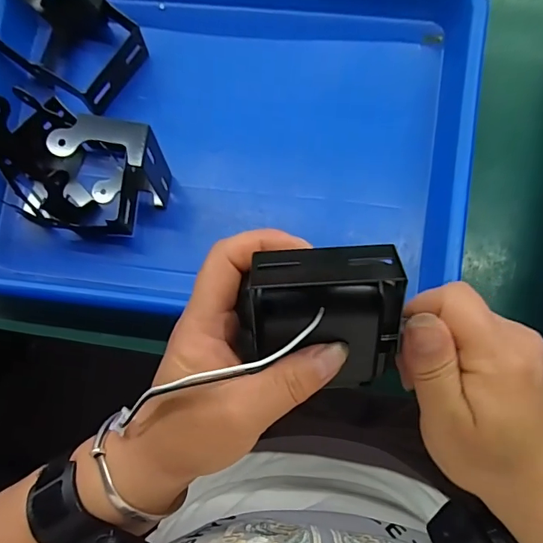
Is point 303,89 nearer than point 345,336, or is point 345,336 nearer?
point 345,336

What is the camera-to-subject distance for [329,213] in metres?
0.319

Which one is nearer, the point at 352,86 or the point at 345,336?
the point at 345,336

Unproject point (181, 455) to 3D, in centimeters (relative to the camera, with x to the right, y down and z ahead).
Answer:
(-4.0, 8.3, 19.0)

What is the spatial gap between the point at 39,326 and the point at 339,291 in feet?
0.784

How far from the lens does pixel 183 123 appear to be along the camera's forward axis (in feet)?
1.126

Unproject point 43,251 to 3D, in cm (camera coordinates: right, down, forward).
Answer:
(-16.1, -1.0, 32.6)

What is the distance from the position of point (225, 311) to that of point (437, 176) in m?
0.197

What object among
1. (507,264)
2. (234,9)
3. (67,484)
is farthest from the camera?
(234,9)

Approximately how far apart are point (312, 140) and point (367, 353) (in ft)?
0.594

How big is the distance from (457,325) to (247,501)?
0.646 ft

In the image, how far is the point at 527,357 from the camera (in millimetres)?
187

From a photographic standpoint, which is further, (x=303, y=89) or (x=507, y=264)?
(x=303, y=89)

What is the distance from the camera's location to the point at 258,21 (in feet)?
1.223

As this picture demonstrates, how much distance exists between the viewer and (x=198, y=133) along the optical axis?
340 millimetres

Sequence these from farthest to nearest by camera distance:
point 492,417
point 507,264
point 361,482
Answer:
1. point 361,482
2. point 507,264
3. point 492,417

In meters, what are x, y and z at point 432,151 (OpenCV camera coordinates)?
(0.108, -0.075, 0.327)

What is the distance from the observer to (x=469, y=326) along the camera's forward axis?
19.0 cm

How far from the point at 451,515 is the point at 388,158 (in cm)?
23.5

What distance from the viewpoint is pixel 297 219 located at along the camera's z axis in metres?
0.316

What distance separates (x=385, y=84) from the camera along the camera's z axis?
34.5cm

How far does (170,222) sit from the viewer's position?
32.7cm

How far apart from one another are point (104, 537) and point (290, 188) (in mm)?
243
